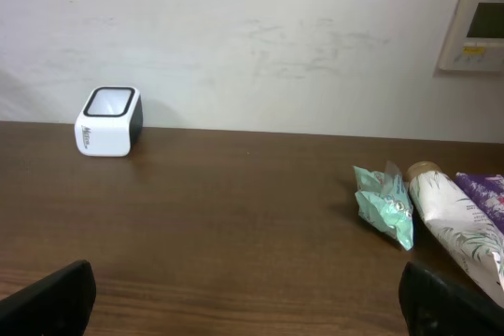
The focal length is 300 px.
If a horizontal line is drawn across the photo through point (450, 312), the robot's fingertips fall above it.
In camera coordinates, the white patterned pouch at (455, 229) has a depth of 325 millimetres.
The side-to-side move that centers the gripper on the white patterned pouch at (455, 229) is 229 millimetres to the right.
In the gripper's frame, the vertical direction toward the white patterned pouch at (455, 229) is down.
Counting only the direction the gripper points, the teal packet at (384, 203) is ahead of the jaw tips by 229 millimetres.
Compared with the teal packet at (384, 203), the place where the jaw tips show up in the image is lower.
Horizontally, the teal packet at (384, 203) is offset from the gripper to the right.
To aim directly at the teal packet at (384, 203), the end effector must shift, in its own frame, down.
